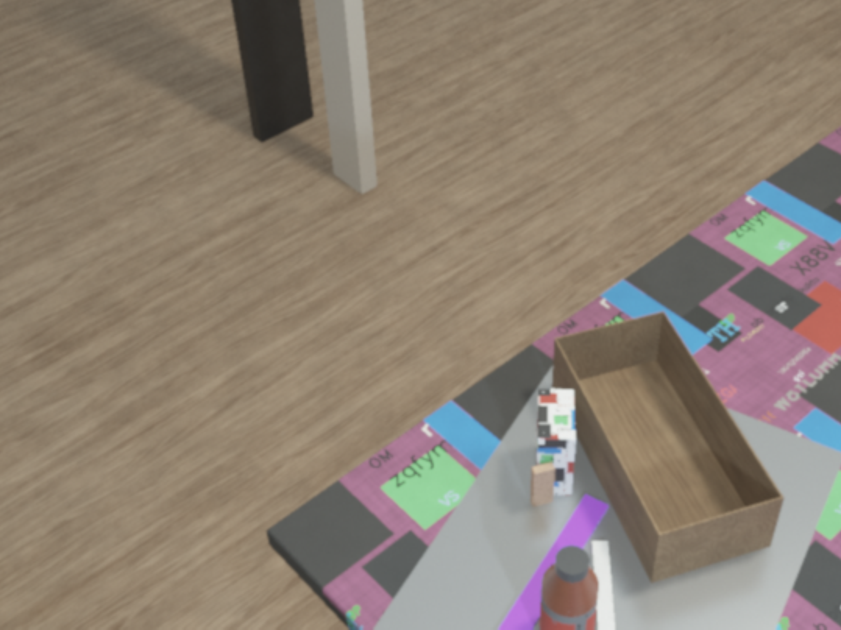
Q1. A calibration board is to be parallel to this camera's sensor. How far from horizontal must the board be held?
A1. around 45°

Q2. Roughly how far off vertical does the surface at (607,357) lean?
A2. around 0°

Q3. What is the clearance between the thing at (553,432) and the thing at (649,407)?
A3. around 12 mm

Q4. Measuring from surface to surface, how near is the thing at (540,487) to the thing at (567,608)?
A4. around 122 mm

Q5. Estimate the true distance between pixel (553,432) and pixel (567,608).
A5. around 194 mm

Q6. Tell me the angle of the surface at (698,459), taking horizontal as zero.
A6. around 0°

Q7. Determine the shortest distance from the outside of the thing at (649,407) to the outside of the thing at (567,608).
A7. around 77 mm

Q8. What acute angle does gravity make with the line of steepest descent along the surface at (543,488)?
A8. around 0°

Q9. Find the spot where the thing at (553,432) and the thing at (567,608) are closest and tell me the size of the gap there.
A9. around 135 mm

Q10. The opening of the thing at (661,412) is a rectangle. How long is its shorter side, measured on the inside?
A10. around 128 mm

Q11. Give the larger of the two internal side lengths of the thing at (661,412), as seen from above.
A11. around 266 mm

